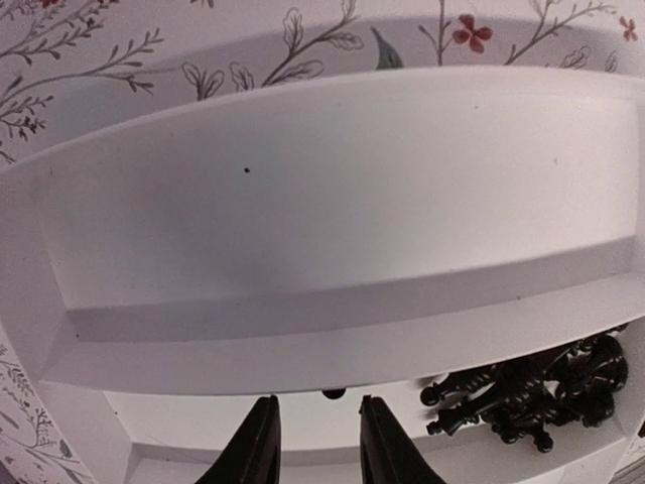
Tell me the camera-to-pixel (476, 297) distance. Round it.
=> 12 centimetres
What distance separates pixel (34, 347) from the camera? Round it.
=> 10 centimetres
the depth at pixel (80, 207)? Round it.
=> 11 centimetres
